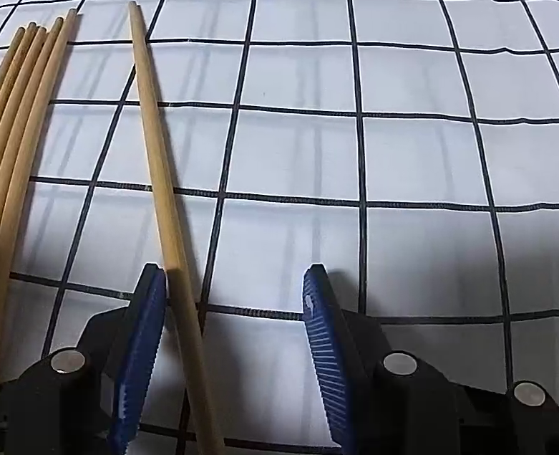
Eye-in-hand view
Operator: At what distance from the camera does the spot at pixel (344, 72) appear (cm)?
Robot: 17.2
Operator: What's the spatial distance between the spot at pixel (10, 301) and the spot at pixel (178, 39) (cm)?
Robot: 13.3
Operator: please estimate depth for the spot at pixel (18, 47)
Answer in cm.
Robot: 17.8
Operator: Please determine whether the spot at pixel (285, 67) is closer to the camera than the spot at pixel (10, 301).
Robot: No.
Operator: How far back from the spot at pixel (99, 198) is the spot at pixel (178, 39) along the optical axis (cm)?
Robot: 3.7
